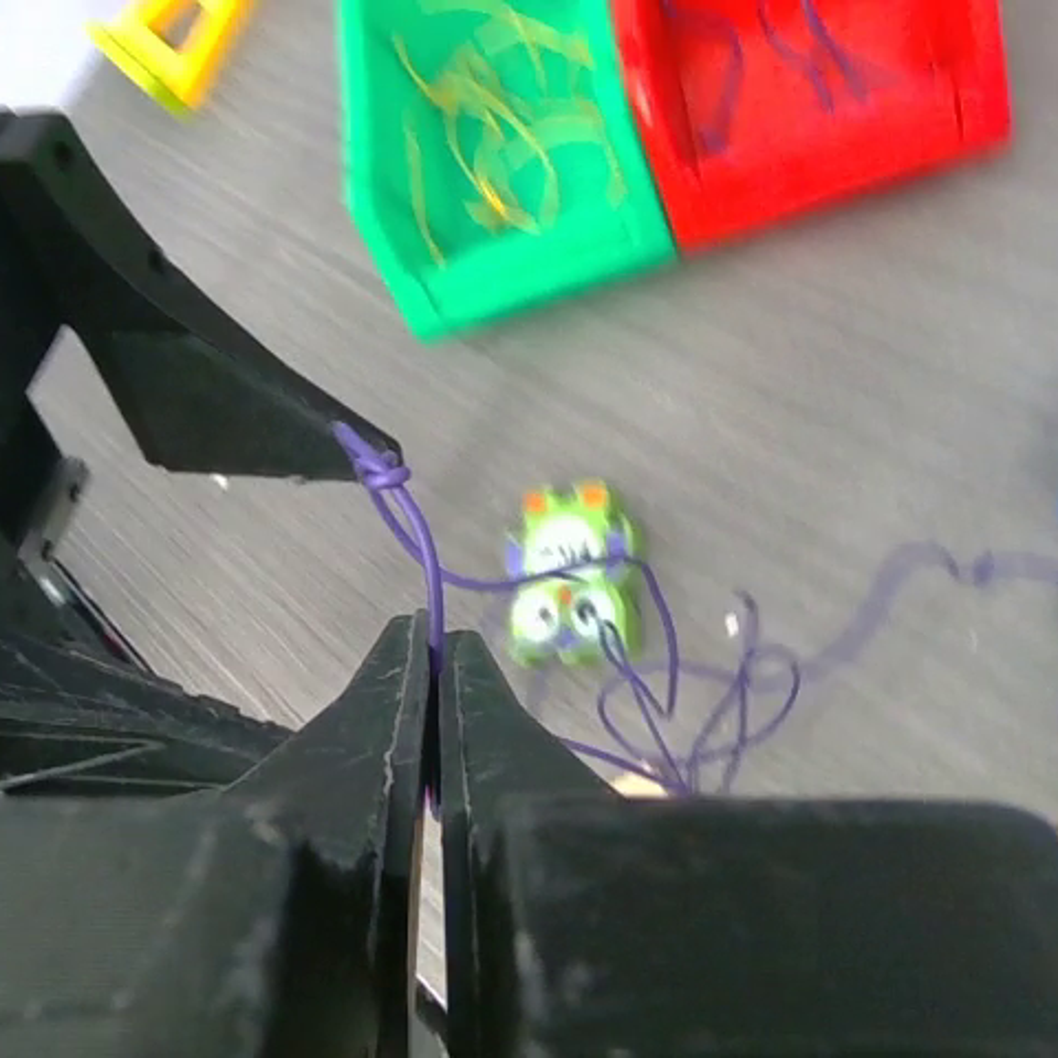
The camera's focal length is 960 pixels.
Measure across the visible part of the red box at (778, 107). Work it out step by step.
Actual span ≈ 12.3 cm
Opposite edges: (639, 127), (1006, 77)
Apparent span = √((1006 − 639)² + (127 − 77)²) = 370 px
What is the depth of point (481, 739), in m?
0.094
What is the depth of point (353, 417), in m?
0.255
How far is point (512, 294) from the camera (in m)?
0.407
